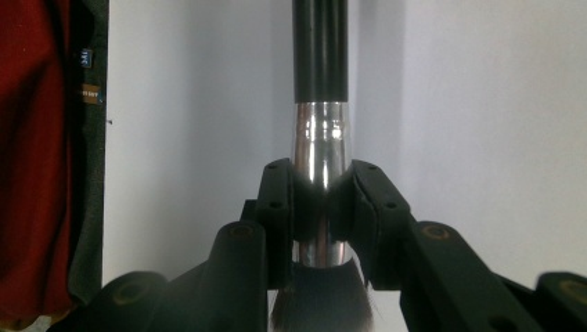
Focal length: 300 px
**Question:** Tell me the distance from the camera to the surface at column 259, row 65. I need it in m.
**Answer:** 0.137 meters.

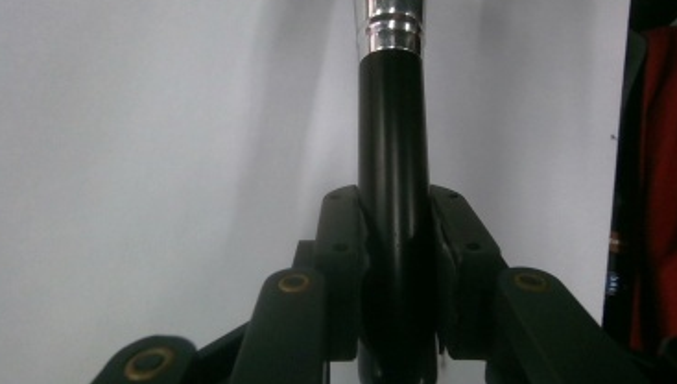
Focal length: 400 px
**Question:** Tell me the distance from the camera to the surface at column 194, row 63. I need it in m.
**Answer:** 0.140 meters.

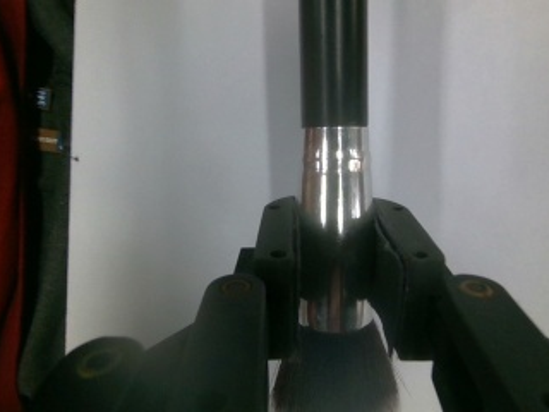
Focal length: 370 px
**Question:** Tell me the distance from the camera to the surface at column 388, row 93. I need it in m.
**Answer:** 0.140 meters.

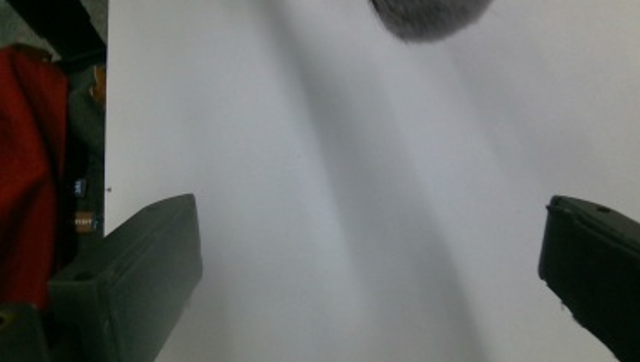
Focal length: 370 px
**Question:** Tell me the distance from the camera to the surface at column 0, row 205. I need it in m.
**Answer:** 0.204 meters.

